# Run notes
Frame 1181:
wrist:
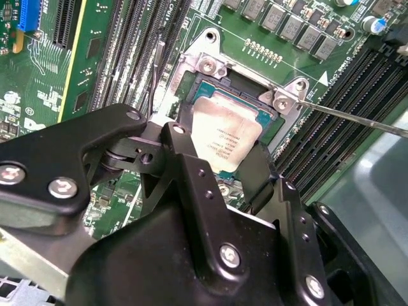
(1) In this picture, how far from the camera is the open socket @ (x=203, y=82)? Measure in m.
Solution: Its depth is about 0.139 m.
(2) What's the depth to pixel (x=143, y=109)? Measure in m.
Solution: Roughly 0.149 m from the viewpoint.
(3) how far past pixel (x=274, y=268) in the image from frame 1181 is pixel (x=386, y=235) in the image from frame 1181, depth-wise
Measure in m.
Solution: 0.053 m farther.
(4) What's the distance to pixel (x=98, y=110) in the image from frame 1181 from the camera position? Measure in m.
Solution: About 0.102 m.
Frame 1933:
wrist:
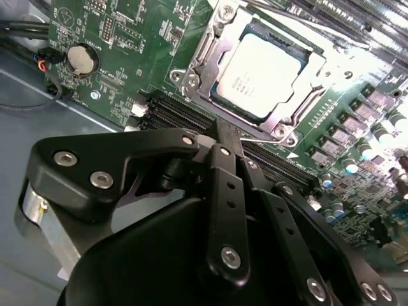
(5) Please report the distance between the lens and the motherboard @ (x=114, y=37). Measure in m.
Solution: I'd say 0.172 m.
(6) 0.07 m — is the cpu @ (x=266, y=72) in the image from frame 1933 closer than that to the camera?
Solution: nope
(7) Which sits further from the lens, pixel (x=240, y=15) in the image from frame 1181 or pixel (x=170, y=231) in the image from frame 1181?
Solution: My answer is pixel (x=240, y=15) in the image from frame 1181.
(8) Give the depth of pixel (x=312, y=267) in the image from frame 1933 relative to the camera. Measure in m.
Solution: 0.074 m.
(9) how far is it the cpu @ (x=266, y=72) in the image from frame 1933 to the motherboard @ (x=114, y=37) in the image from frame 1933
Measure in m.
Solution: 0.105 m
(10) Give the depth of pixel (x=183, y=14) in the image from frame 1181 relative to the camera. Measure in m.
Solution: It's 0.124 m away.
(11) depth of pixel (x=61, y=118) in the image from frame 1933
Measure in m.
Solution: 0.191 m or so.
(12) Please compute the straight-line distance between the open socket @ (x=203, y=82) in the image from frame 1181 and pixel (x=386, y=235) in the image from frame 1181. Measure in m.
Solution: Straight line: 0.125 m.
